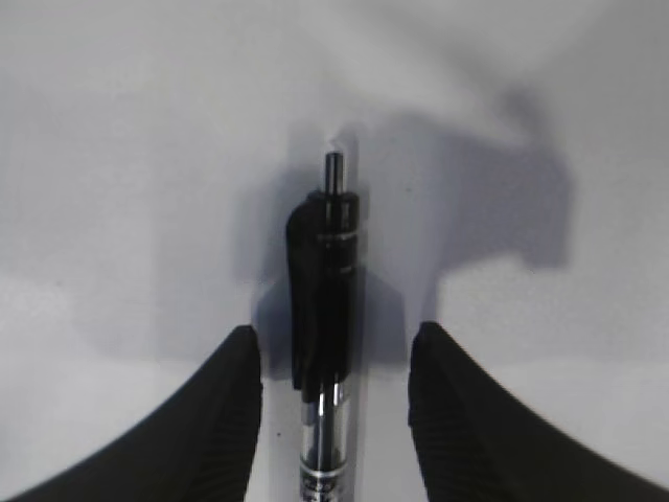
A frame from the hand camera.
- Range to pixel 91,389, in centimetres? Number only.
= 13.0
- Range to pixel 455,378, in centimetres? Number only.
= 9.0
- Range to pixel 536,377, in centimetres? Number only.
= 12.7
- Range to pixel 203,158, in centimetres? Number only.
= 11.4
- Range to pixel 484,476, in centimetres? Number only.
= 6.8
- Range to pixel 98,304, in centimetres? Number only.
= 12.4
